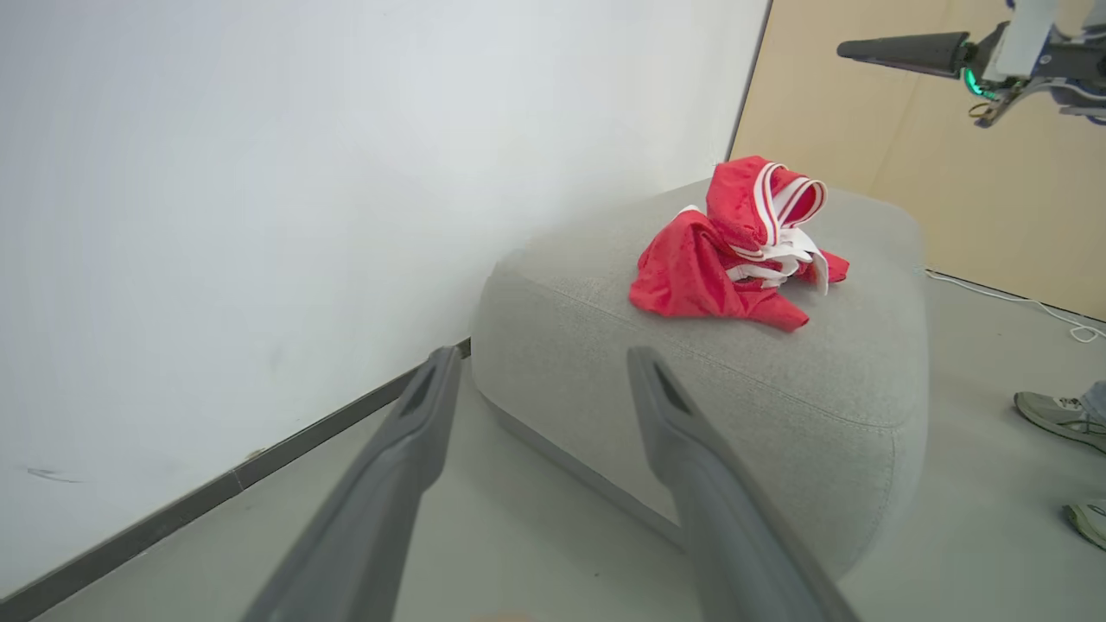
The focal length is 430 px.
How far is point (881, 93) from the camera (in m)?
1.299
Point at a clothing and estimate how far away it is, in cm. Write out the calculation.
Location: (708, 268)
Opposite edges: (734, 318), (753, 156)
Apparent span = sqrt((753 - 734)^2 + (318 - 156)^2) = 163 px
Real span ≈ 16.5 cm
Distance = focal length * real span / apparent span = 430 * 16.5 / 163 = 43.5 cm
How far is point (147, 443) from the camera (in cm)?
47.7
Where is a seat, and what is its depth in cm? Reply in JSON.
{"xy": [778, 390], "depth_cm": 38.7}
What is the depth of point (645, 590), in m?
0.509
